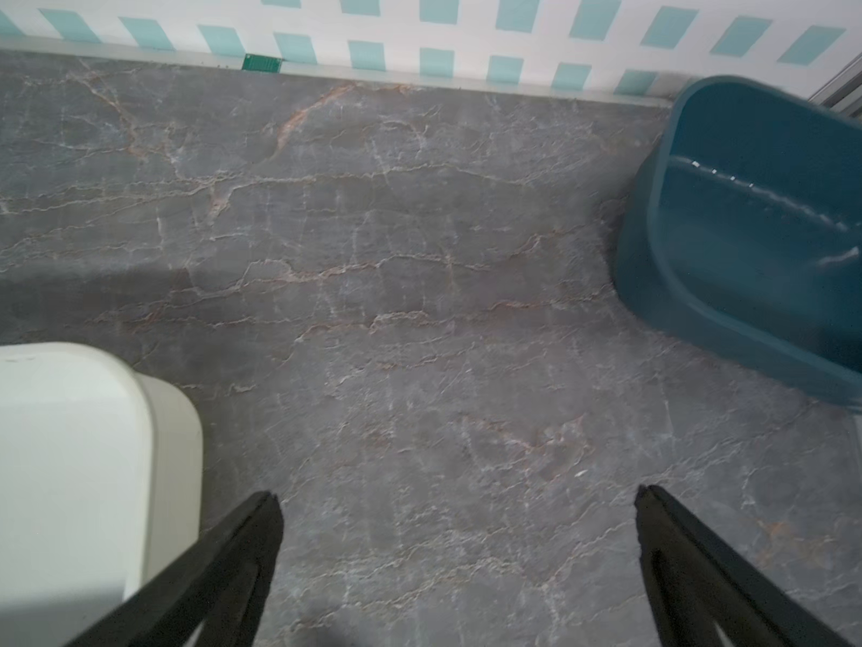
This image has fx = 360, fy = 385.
The way the white bin located at x=76, y=448 must go, vertically in the frame, to land at the dark teal storage box located at x=798, y=246 is up.
to get centred horizontally in the frame, the dark teal storage box located at x=798, y=246 needs to go left.
compared to the dark teal storage box located at x=798, y=246, the white bin located at x=76, y=448 is more to the left in this shot.
